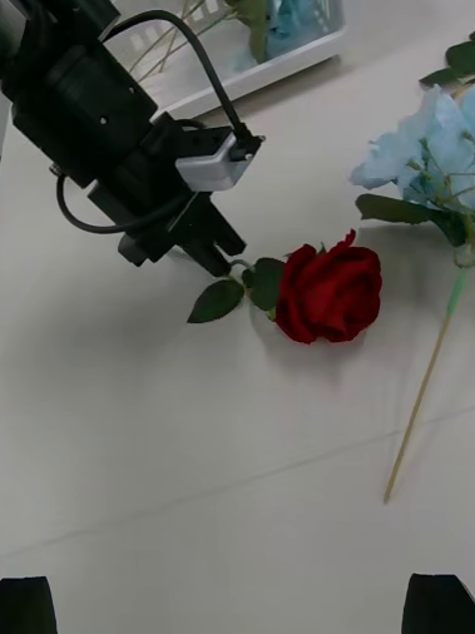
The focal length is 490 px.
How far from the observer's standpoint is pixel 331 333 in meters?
0.37

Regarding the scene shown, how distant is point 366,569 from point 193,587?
4.49 inches

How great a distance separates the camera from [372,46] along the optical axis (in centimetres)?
60.6

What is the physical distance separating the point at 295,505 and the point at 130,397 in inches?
6.92

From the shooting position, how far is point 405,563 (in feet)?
0.94

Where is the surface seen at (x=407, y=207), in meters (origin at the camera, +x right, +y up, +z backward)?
(0.128, 0.082, -0.382)

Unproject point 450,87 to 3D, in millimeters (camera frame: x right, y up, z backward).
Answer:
(214, 231, -515)

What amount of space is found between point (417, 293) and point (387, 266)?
0.04m

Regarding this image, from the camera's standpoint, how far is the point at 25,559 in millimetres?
371

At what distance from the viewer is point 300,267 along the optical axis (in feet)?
1.19

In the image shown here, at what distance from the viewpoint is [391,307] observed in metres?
0.39

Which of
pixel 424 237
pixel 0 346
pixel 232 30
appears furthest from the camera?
pixel 232 30

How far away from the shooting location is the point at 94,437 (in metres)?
0.42

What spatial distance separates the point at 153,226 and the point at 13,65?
133 mm

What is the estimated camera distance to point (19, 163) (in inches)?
30.26

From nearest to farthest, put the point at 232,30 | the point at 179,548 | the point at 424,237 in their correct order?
the point at 179,548 < the point at 424,237 < the point at 232,30

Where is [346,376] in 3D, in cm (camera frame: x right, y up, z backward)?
(8.1, -4.5, -37.0)

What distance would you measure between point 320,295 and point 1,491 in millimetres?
323

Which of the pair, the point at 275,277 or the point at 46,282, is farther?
the point at 46,282

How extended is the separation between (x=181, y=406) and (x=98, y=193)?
17.9cm

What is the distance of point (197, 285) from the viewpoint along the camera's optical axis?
47.9 cm
